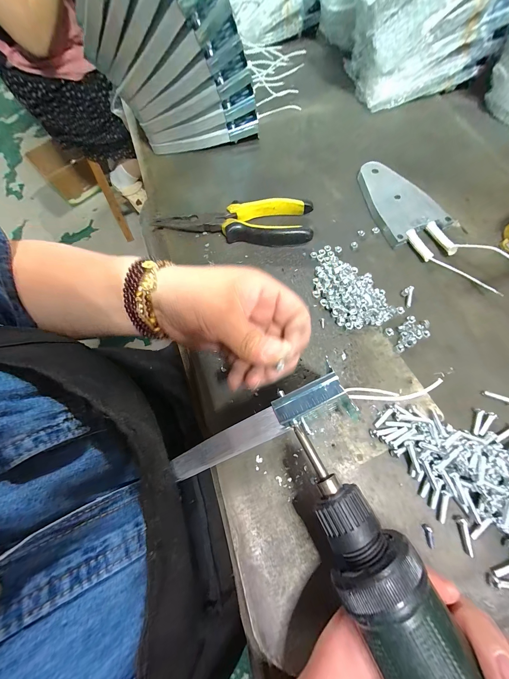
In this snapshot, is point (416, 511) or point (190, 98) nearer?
point (416, 511)

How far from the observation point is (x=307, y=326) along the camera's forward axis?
16.9 cm

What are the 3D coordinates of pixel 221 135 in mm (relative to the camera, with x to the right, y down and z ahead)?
(-48, -295, 353)

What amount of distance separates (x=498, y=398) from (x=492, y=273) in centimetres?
13.9

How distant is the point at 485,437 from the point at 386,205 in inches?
10.45

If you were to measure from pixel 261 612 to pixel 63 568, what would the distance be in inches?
5.45

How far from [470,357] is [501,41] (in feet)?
1.551

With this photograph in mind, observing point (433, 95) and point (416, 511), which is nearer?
point (416, 511)

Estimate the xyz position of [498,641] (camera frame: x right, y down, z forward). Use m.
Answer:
(0.101, 0.125, 0.101)

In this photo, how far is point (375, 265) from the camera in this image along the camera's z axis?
281 millimetres

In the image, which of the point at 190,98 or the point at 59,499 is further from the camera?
the point at 190,98

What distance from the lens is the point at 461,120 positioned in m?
0.379

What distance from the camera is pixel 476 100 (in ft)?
1.304

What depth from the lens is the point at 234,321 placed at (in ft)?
0.522

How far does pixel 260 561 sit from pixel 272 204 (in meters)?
0.347

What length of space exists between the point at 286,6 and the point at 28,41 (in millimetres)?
617

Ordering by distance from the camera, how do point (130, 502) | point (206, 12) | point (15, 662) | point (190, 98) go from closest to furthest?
1. point (15, 662)
2. point (130, 502)
3. point (206, 12)
4. point (190, 98)

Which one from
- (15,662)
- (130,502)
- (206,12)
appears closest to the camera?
(15,662)

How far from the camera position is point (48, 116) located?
0.791m

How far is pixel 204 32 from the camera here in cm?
27.0

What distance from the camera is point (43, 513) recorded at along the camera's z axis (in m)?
0.115

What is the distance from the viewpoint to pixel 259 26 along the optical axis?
1.465 ft

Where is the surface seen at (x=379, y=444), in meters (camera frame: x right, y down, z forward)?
(0.106, 0.089, 0.209)
